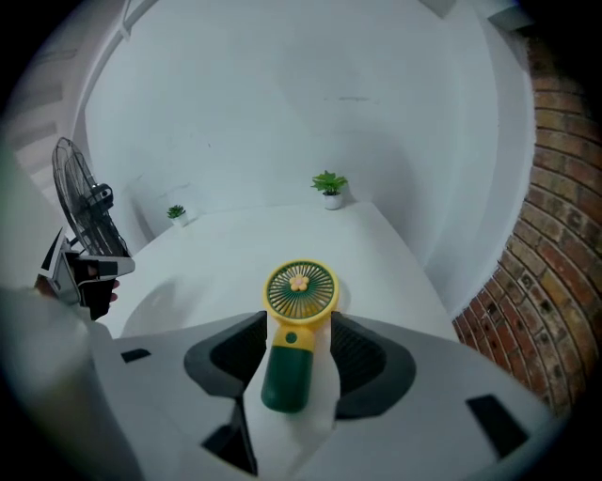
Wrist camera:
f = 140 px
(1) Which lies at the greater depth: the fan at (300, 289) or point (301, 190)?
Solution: point (301, 190)
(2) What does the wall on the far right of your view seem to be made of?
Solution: It seems to be made of bricks.
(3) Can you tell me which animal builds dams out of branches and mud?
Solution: The beaver.
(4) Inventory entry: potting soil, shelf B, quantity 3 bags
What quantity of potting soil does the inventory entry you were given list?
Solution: The entry lists 3 bags of potting soil.
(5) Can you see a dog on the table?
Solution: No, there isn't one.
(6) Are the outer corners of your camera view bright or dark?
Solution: Dark, nearly black.
